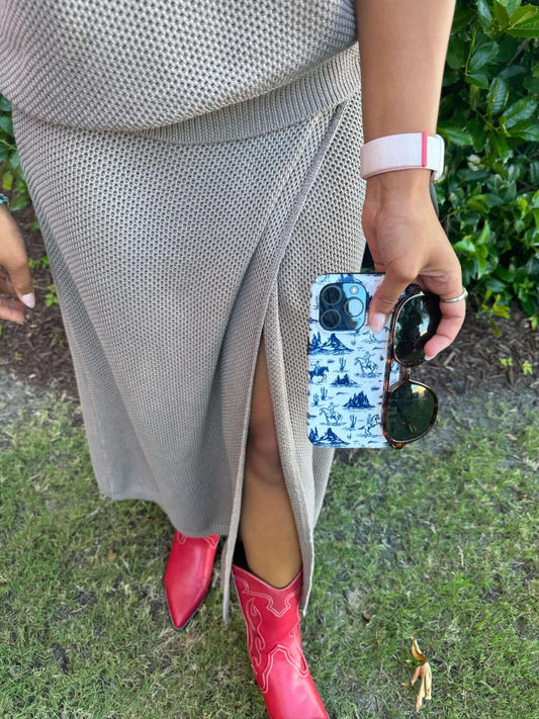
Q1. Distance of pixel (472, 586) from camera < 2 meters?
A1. yep

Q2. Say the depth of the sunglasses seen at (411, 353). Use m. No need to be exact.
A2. roughly 0.75 meters

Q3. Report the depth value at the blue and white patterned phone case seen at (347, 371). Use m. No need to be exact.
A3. roughly 0.77 meters

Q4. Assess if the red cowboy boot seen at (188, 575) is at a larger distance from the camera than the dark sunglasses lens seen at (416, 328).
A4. yep

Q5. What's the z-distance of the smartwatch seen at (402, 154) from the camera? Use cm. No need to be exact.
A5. roughly 66 centimeters

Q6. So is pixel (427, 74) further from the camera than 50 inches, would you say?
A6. nope

